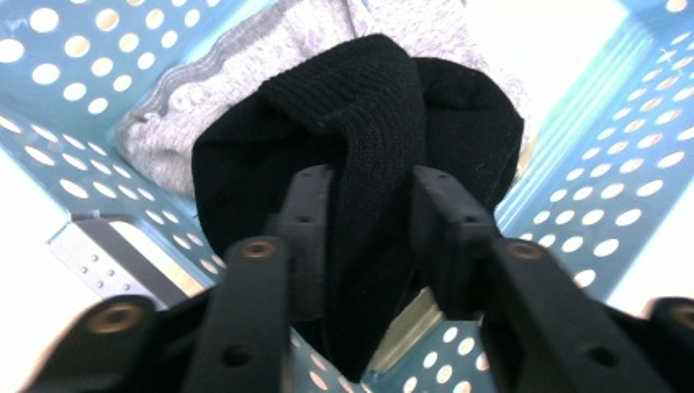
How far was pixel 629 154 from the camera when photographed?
6.36 inches

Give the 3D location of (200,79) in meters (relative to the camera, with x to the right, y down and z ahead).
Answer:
(-0.072, -0.058, 0.174)

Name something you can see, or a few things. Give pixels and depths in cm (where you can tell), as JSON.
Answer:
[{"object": "grey garment", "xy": [172, 123], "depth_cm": 16.3}, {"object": "black knit garment", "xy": [385, 105]}]

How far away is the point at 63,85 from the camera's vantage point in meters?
0.141

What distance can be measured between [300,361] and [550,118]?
0.629ft

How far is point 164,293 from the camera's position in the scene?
10.4cm

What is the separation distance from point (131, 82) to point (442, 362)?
19.5 centimetres

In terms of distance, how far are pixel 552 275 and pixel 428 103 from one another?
0.113 m

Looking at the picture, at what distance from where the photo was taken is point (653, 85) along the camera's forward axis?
18.6 centimetres

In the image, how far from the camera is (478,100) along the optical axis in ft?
0.512

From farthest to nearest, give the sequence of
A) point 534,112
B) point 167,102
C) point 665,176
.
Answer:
point 534,112
point 167,102
point 665,176

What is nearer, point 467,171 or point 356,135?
point 356,135

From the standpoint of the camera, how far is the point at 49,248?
0.100 meters

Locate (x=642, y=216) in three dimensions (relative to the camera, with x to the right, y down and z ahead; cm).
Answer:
(10.8, 0.7, 12.9)

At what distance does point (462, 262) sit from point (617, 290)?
7.7 cm

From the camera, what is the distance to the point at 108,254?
0.331 ft

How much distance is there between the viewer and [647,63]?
21.1cm

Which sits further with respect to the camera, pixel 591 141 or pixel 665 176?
pixel 591 141
